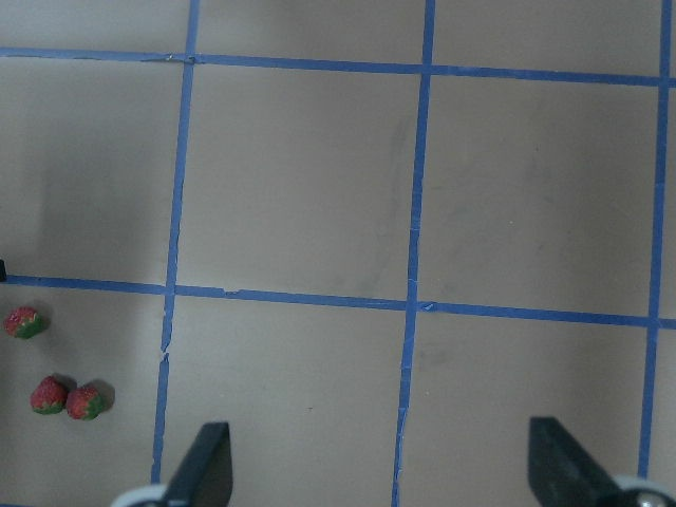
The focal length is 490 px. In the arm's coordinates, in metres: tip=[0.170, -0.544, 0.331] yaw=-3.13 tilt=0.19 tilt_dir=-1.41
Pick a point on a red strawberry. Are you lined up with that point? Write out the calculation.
Red strawberry: pixel (48, 398)
Spot straight below the gripper: (366, 340)
Error right in the image ≈ -0.311 m
Error up in the image ≈ -0.048 m
Image right, in the arm's axes = (cos(yaw), sin(yaw)) = (cos(-3.13), sin(-3.13)) = (-1.000, -0.012)
Image up, in the arm's axes = (-sin(yaw), cos(yaw)) = (0.012, -1.000)
Move = error right × image right + error up × image up = -0.311 × (-1.000, -0.012) + (-0.048) × (0.012, -1.000) = (0.310, 0.052) m
New position = tip + move = (0.170, -0.544) + (0.310, 0.052) = (0.480, -0.492) m
Distance to move = √(0.310² + 0.052²) = 0.314 m
Lined up (within 0.02 m)? 0.314 ≥ 0.02, so no
